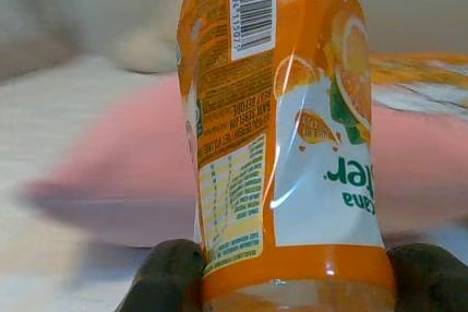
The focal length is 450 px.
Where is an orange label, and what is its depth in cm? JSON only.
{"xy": [274, 61], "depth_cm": 9.7}
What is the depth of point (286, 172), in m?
0.089
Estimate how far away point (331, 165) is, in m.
0.092
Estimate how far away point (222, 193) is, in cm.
9.5
